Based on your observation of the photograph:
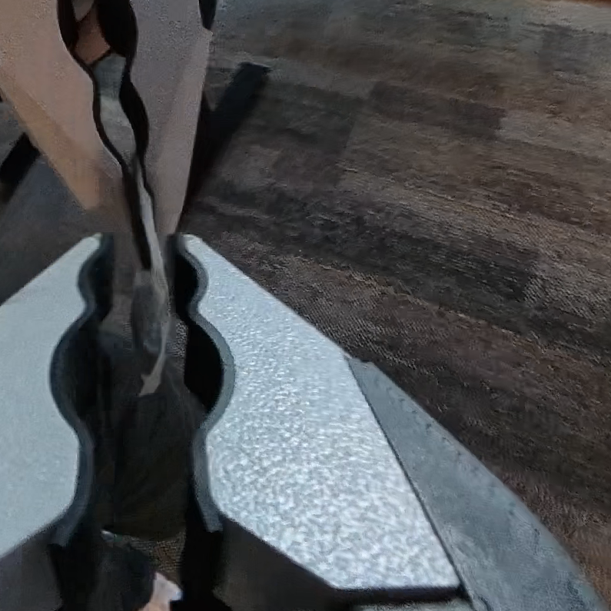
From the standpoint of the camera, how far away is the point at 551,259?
141.4 cm

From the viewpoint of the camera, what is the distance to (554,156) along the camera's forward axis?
4.909 feet

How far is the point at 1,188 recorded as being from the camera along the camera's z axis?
1.573 metres

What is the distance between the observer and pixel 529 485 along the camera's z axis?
4.144ft

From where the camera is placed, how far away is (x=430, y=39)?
1634 mm

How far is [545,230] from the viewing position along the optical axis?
4.718ft

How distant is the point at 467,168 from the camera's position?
4.926 feet
